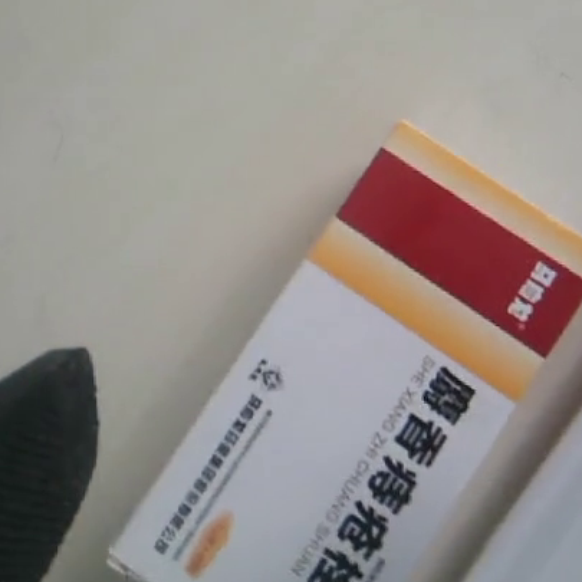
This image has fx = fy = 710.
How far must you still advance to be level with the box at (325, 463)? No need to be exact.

3 centimeters

